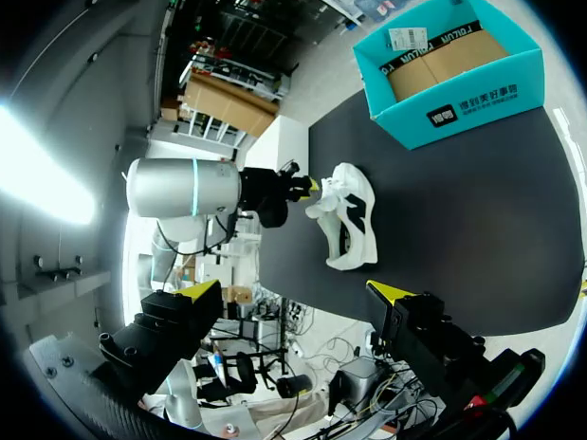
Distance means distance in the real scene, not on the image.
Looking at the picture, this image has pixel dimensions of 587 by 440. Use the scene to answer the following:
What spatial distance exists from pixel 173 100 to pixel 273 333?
519.6cm

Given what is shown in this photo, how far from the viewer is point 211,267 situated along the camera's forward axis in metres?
3.58

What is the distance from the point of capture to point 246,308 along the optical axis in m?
2.42

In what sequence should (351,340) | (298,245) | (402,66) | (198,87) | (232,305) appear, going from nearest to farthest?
(402,66), (298,245), (351,340), (232,305), (198,87)

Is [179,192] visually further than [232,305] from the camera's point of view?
No

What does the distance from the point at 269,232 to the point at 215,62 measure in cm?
323.3

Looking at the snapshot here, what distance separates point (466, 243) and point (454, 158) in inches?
6.83

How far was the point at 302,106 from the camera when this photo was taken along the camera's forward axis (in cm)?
255.4

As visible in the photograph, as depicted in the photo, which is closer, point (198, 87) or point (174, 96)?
point (198, 87)

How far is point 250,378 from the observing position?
1.78 meters

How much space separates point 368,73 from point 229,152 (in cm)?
531.8

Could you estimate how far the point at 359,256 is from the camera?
1.432ft

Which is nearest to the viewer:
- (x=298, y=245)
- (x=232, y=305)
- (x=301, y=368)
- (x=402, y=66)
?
(x=402, y=66)

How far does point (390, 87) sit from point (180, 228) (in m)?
0.61

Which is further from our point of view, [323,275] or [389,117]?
[323,275]

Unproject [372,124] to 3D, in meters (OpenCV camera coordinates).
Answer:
(0.230, -0.276, 0.507)

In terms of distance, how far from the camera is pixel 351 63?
174.5cm

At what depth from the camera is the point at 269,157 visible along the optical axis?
0.73 metres

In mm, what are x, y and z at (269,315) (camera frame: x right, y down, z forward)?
(-272, 1095, 2116)

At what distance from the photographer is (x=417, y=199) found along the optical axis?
1.239 feet

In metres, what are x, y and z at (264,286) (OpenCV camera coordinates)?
(-0.143, 0.327, 0.938)

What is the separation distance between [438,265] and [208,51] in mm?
3908

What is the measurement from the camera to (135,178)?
0.22 meters
